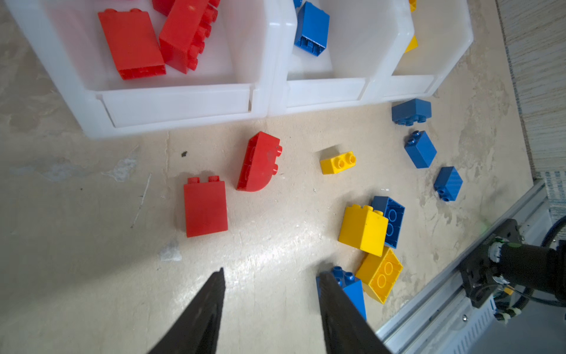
How far the fingers are from the blue brick at (419,148)? [mm]
roughly 276 mm
The long red lego at (264,150) is the target. How far do I shift sideways and vertically to align? [mm]
left 6 mm, up 29 mm
would 220 mm of forward travel leave the gripper short of the long red lego at (264,150)
Return a boolean.
false
how far till the fingertips are even with the yellow brick at (364,224)
[mm]
roughly 95 mm
